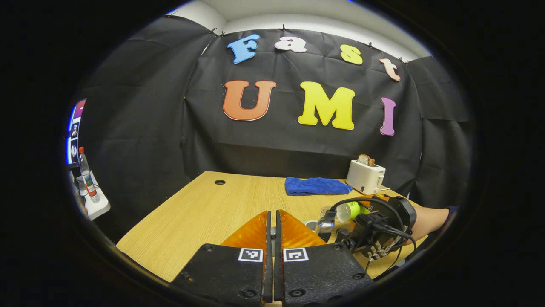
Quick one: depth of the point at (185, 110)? 0.664m.
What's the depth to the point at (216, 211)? It's 0.373m away.
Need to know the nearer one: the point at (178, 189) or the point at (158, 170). The point at (158, 170).
